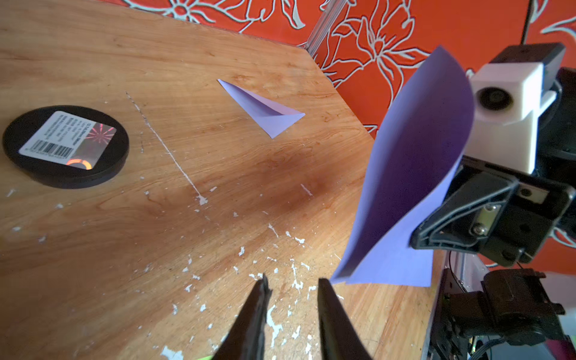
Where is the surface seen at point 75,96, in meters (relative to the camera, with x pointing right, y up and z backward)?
(-0.253, 0.085, -0.236)

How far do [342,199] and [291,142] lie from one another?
148 mm

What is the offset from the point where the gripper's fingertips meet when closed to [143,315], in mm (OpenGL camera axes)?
(-128, -65, -80)

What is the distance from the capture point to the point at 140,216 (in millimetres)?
210

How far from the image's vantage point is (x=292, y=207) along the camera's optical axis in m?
0.325

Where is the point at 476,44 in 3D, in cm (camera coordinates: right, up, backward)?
(46.5, 30.5, -50.3)

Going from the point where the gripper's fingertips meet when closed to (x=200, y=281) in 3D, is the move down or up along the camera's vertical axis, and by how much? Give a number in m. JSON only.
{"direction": "down", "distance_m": 0.054}

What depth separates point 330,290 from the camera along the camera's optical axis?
8.3 cm

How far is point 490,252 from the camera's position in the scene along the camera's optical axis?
16.3 centimetres

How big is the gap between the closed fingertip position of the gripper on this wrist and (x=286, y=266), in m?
0.184

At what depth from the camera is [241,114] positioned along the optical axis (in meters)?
0.372

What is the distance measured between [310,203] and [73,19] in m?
0.434

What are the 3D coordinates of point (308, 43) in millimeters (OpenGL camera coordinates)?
(69, 464, -763)

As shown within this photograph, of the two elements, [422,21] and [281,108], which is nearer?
[281,108]

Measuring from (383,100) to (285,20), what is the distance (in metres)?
0.392

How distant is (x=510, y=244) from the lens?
157 mm

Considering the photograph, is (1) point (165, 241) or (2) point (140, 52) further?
(2) point (140, 52)

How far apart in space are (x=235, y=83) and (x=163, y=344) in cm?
39.1

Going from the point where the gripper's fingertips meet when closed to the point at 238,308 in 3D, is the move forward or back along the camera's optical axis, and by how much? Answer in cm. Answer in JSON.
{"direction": "forward", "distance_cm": 12.0}

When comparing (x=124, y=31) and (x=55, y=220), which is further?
(x=124, y=31)

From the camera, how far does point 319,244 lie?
1.030 ft

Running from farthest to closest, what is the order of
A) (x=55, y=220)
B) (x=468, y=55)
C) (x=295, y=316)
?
(x=468, y=55), (x=295, y=316), (x=55, y=220)

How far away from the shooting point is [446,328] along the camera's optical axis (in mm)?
357

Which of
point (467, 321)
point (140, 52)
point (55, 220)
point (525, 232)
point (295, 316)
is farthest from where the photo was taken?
point (467, 321)

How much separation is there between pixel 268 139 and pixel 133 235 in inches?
9.57

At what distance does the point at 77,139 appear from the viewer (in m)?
0.197

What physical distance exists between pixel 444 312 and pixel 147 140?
55.7cm
